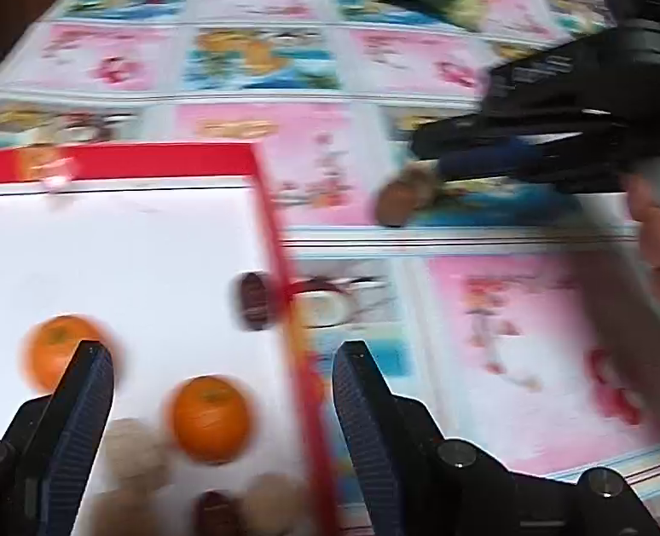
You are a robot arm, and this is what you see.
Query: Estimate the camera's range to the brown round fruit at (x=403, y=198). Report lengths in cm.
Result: About 27.3cm.
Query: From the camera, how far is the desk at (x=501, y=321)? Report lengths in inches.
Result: About 9.8in.
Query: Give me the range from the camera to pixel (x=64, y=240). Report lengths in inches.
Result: About 9.4in.
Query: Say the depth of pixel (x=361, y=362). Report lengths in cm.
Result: About 10.6cm.
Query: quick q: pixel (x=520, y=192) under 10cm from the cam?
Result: No.
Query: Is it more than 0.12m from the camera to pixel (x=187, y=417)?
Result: Yes.
